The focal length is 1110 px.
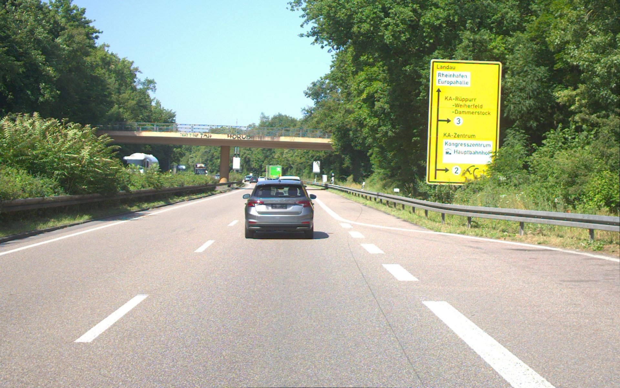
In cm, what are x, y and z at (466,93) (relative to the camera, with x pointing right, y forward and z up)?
(675, 4714, 408)

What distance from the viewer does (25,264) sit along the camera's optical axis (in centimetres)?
1842

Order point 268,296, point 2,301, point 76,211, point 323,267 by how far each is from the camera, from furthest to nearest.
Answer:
point 76,211
point 323,267
point 268,296
point 2,301

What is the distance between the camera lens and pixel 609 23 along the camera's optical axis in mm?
38753

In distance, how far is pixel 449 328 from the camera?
11.1 meters

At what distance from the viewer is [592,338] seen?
10.7 m

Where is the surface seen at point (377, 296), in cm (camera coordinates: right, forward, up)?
(90, 1430, -136)

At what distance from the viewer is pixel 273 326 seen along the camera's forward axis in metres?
11.3

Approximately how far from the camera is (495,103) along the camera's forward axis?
47.1m

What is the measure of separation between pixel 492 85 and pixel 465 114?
1.67 m

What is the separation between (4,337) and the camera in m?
10.3

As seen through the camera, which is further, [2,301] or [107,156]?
[107,156]

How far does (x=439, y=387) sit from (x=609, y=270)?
36.5 ft

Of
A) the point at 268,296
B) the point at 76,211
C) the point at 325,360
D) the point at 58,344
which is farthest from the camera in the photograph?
the point at 76,211

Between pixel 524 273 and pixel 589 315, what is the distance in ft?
17.3

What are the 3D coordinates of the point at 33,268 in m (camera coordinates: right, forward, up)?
(-4.40, 17.72, -1.25)

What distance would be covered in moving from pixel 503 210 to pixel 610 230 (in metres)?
6.37

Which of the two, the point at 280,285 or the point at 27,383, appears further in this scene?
the point at 280,285

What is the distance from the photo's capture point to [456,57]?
49319mm

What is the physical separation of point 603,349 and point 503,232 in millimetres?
19029

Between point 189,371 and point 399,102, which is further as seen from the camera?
point 399,102

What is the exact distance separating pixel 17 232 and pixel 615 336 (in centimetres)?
1782

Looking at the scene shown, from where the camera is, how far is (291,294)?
1445cm
